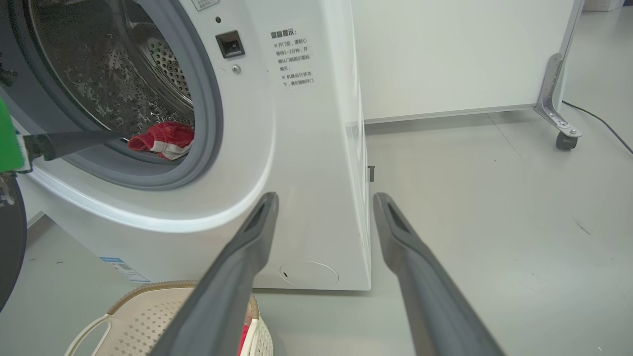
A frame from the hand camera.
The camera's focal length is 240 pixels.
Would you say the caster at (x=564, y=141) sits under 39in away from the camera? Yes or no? Yes
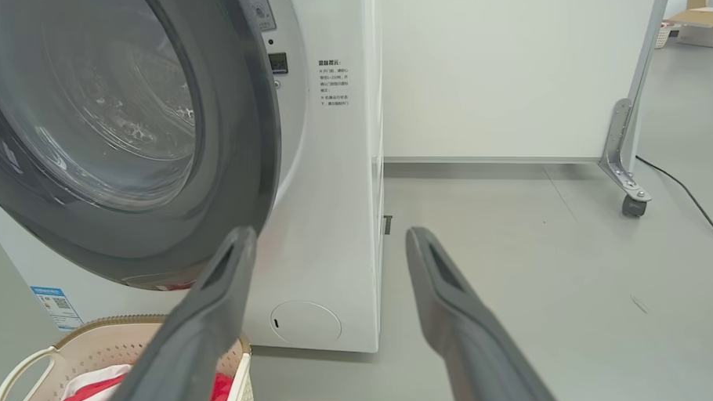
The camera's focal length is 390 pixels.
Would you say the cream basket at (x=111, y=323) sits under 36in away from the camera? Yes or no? Yes
